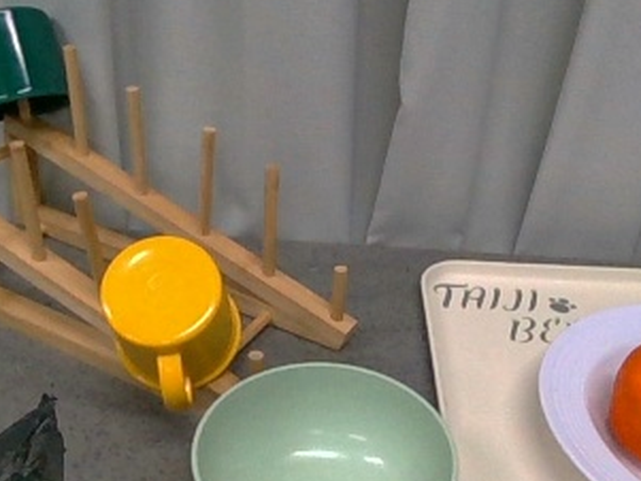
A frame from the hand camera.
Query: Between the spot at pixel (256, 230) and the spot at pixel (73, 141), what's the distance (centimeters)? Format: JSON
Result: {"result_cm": 16.1}
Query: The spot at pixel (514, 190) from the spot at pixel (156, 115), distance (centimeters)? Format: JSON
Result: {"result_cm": 29.6}
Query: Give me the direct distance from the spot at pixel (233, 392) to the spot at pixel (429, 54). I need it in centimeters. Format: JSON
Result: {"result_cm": 30.0}
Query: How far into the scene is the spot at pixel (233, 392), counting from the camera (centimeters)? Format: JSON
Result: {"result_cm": 46.1}
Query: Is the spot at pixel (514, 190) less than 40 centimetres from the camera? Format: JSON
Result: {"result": false}
